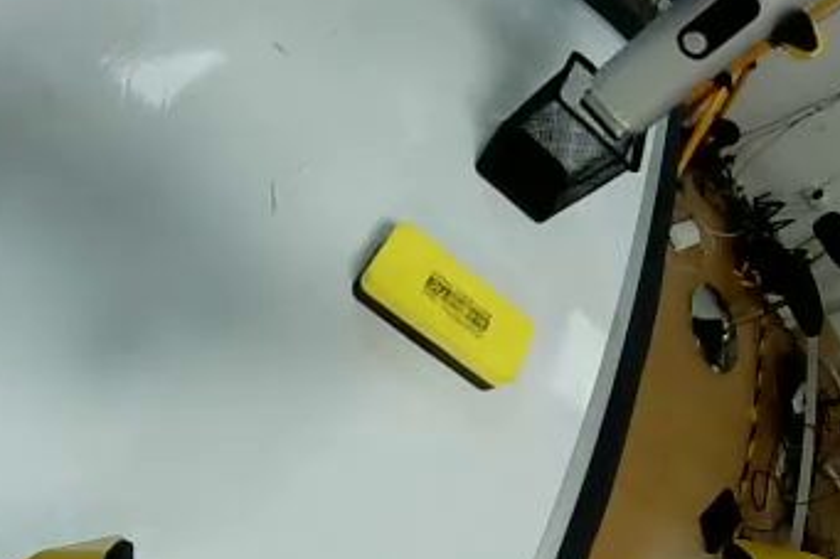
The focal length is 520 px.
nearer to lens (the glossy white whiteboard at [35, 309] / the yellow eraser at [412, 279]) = the glossy white whiteboard
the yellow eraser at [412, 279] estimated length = 11 cm
